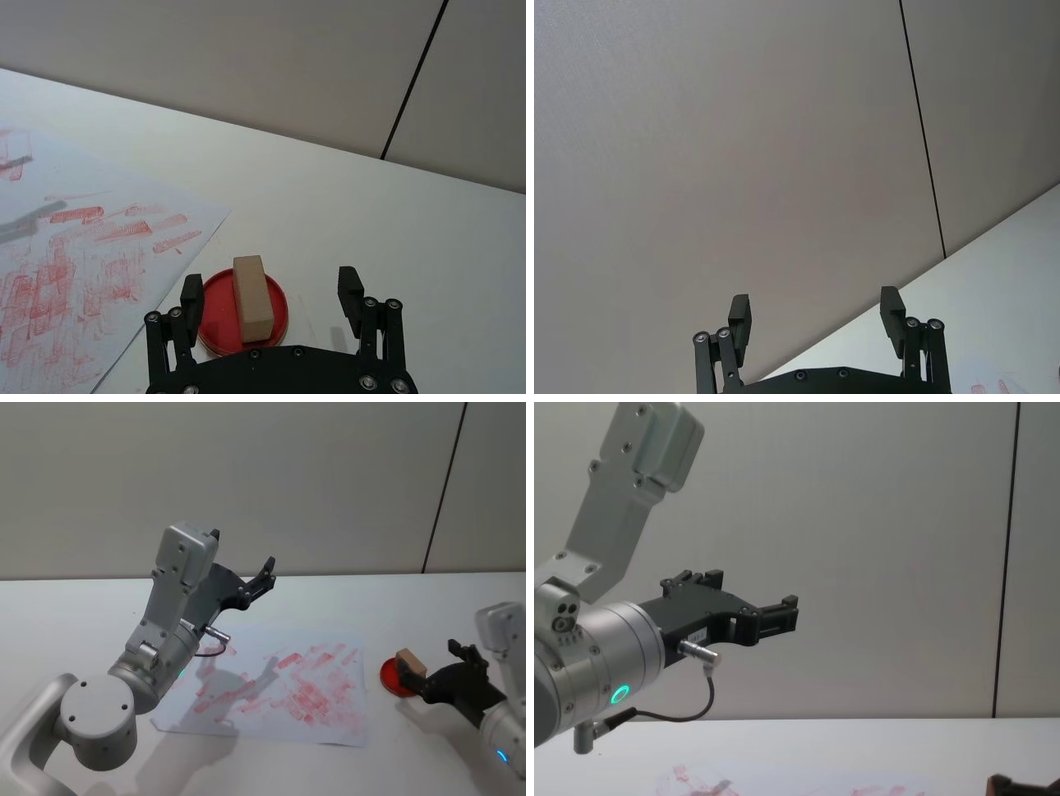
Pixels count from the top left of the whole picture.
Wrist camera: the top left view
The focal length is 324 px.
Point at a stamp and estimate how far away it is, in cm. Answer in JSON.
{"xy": [251, 298], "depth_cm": 18.6}
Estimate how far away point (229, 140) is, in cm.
38.7
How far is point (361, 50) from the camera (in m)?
0.34
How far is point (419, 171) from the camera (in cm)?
38.6
